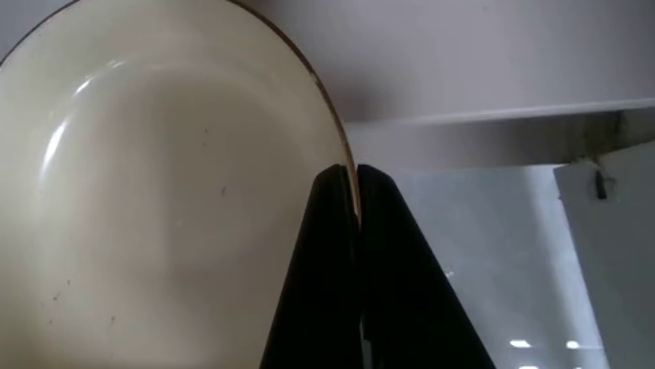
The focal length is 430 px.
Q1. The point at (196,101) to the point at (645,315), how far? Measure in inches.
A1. 15.9 inches

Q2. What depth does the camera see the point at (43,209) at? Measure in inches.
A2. 6.0 inches

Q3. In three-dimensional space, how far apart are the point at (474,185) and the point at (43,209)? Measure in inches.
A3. 22.2 inches

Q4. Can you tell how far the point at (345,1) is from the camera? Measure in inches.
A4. 9.6 inches

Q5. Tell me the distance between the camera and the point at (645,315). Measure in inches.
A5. 14.3 inches

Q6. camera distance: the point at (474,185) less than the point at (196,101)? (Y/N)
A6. N

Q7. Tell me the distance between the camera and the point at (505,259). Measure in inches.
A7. 23.7 inches

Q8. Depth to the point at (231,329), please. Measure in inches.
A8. 5.6 inches

